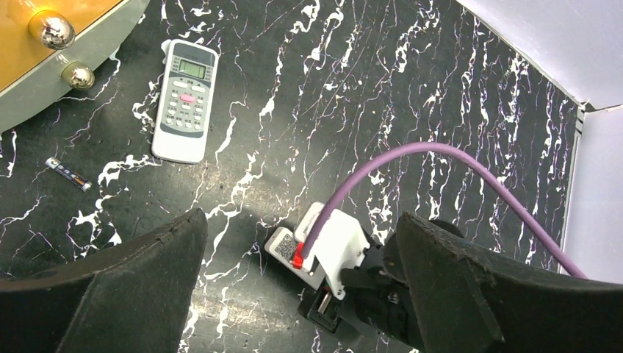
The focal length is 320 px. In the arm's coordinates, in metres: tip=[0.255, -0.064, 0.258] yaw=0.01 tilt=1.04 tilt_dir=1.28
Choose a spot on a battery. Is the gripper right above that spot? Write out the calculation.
Battery: at (53, 162)
Going straight down, the gripper lands at: (206, 212)
Gap right in the image: about -0.147 m
Gap up in the image: about 0.047 m
Image right, in the arm's axes = (cos(yaw), sin(yaw)) = (cos(0.01), sin(0.01)) = (1.000, 0.010)
Image up, in the arm's axes = (-sin(yaw), cos(yaw)) = (-0.010, 1.000)
Move = gap right * image right + gap up * image up = -0.147 * (1.000, 0.010) + 0.047 * (-0.010, 1.000) = (-0.147, 0.046) m
New position = tip + move = (0.255, -0.064) + (-0.147, 0.046) = (0.108, -0.018) m
Length of the move = sqrt((-0.147)^2 + 0.046^2) = 0.154 m
Lined up (within 0.02 m)? 0.154 >= 0.02, so no
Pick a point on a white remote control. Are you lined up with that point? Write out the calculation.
White remote control: at (182, 119)
Going straight down, the gripper lands at: (206, 212)
Gap right in the image: about -0.032 m
Gap up in the image: about 0.100 m
Image right, in the arm's axes = (cos(yaw), sin(yaw)) = (cos(0.01), sin(0.01)) = (1.000, 0.010)
Image up, in the arm's axes = (-sin(yaw), cos(yaw)) = (-0.010, 1.000)
Move = gap right * image right + gap up * image up = -0.032 * (1.000, 0.010) + 0.100 * (-0.010, 1.000) = (-0.033, 0.100) m
New position = tip + move = (0.255, -0.064) + (-0.033, 0.100) = (0.222, 0.036) m
Length of the move = sqrt((-0.033)^2 + 0.100^2) = 0.105 m
Lined up (within 0.02 m)? 0.105 >= 0.02, so no
